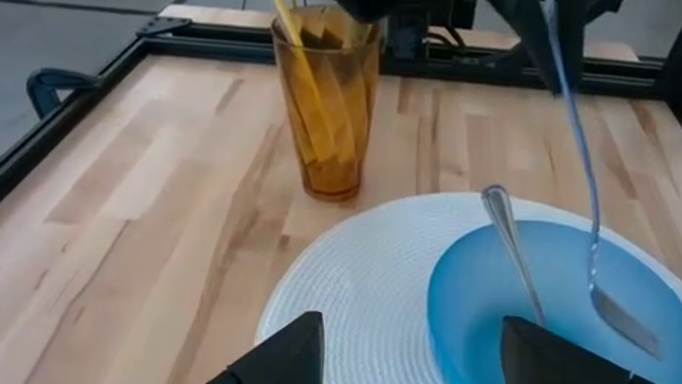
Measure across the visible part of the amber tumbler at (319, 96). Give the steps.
Actual size ≈ 7.8 cm
Edge pixels: (285, 96), (374, 96)
Size in the image = 374 − 285 = 89 px
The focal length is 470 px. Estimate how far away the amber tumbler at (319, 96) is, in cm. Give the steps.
Depth = focal length × actual size / size in the image = 470 × 7.8 / 89 = 41.2 cm
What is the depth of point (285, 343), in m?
0.088
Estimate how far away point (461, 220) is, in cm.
46.1
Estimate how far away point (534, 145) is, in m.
0.564
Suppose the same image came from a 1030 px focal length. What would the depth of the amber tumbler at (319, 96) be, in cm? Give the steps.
Depth = focal length × actual size / size in the image = 1030 × 7.8 / 89 = 90.3 cm
